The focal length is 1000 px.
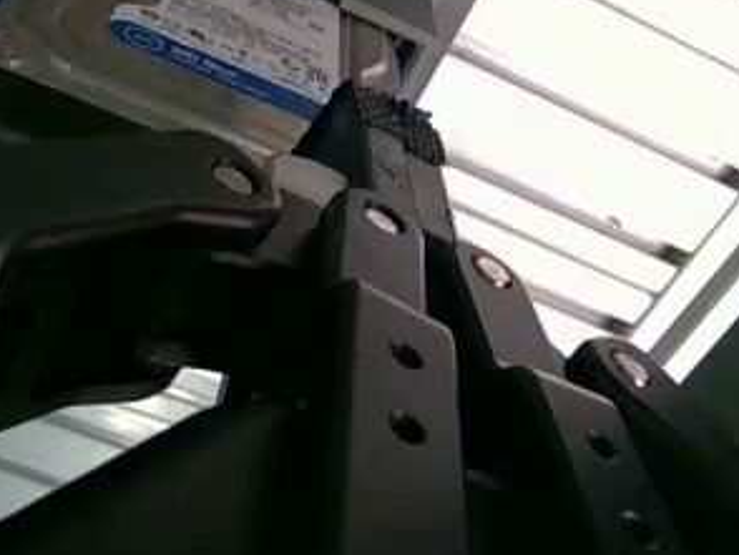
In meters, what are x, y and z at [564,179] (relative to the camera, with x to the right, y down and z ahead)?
(0.075, -0.038, 0.389)

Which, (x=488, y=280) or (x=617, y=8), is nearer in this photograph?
(x=488, y=280)

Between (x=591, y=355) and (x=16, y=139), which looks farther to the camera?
(x=16, y=139)

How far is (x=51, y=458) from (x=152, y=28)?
294 mm

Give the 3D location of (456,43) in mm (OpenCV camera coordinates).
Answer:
(31, -84, 354)

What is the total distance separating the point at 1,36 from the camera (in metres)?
0.20

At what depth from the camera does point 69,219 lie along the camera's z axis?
0.10m

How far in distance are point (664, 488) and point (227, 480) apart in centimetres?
5.4

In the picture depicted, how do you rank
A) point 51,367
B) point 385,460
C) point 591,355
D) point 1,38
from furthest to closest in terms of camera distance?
point 1,38 → point 591,355 → point 51,367 → point 385,460

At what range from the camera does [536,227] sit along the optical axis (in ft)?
1.32

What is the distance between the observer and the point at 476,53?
357mm

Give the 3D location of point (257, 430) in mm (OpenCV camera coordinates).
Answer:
(-10, 14, 91)

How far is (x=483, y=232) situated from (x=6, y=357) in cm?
31.8

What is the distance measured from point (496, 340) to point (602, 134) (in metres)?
0.28

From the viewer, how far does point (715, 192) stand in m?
0.39

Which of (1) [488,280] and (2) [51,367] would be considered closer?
(2) [51,367]

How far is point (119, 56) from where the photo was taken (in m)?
0.21

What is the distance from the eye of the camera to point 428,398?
3.69 inches

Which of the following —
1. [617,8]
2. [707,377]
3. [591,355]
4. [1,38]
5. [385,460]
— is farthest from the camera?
[707,377]

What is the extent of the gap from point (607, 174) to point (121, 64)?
0.23 metres

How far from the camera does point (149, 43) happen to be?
0.23 m

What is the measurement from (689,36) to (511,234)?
101 mm

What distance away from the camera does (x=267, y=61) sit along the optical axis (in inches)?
9.79
